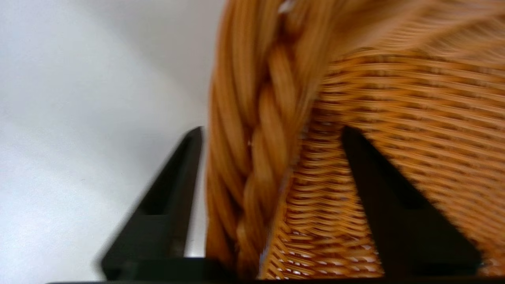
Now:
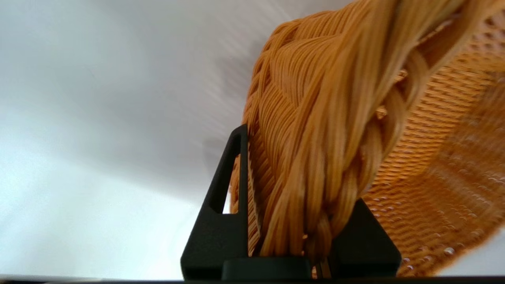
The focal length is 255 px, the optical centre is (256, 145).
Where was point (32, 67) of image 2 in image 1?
[118, 171]
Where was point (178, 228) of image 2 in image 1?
out of view
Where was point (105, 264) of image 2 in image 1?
out of view
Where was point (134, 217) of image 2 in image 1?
out of view
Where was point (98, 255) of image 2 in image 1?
out of view
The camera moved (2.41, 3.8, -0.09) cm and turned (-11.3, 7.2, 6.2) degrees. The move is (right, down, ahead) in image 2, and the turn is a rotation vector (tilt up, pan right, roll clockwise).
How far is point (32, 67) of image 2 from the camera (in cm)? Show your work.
In image 1: (118, 171)
Lens distortion: small
Corrected for the turn = (118, 171) rotated by (11.3, -7.2, -6.2) degrees = (76, 138)
Parallax in y = 138 - 67 = 71 px
Pixels from centre = 138 - 145 = -7 px
Depth = (focal length · move down - pixels from centre · move ahead) / parallax = (255 · 3.8 - (-7) · (-0.09)) / 71 = (969 - 0.63) / 71 = 968.37 / 71 = 13.6 cm
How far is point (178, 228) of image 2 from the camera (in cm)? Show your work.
In image 1: out of view, so can't triangulate
Depth by eye ≈ 26.6 cm
